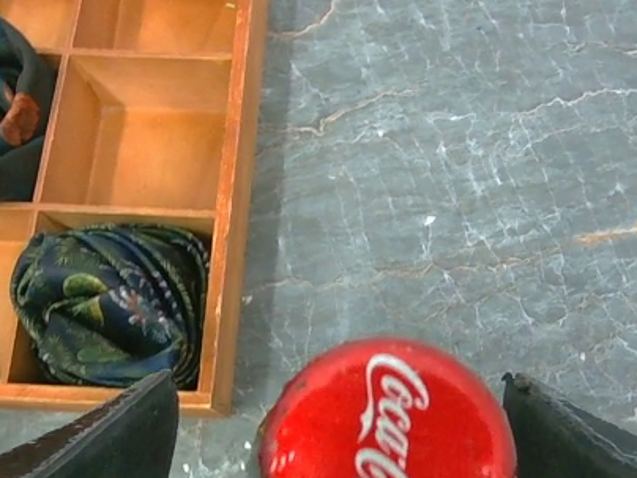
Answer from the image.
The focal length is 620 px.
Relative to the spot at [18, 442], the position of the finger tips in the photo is higher.
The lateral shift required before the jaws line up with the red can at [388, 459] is 0.6 cm right.
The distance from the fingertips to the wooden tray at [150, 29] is 30.1 cm.
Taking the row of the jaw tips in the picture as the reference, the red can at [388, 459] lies below it.
